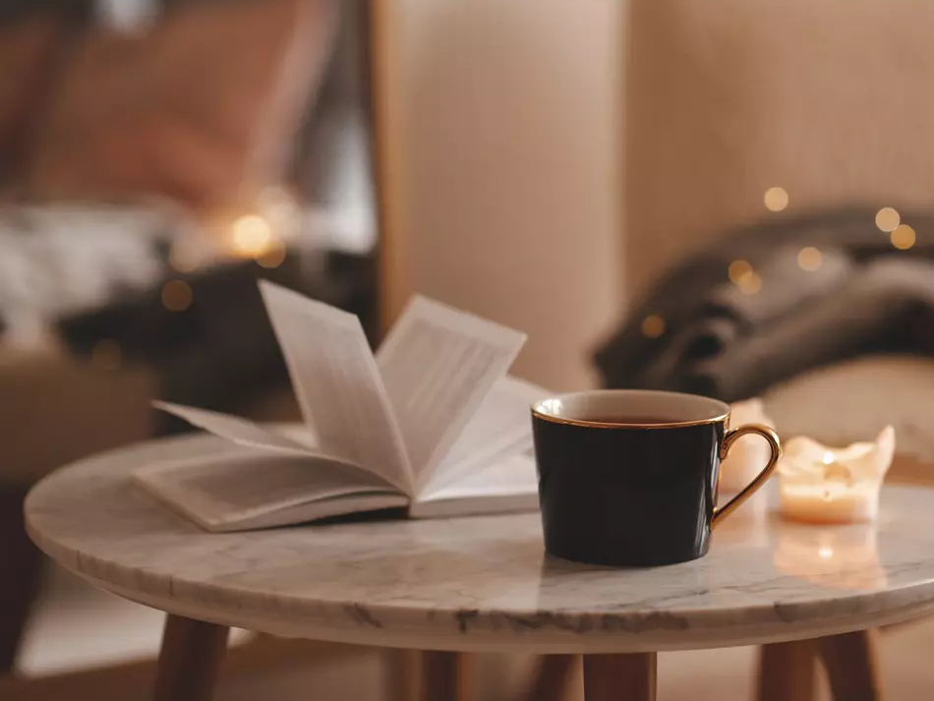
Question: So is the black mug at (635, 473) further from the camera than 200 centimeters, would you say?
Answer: Nope

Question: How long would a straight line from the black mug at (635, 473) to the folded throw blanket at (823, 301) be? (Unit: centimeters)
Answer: About 57 centimeters

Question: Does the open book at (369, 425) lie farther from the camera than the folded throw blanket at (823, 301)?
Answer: Nope

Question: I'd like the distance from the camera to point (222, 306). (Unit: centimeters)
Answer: About 167 centimeters

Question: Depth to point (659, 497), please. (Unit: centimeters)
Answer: About 93 centimeters

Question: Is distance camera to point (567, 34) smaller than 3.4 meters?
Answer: Yep

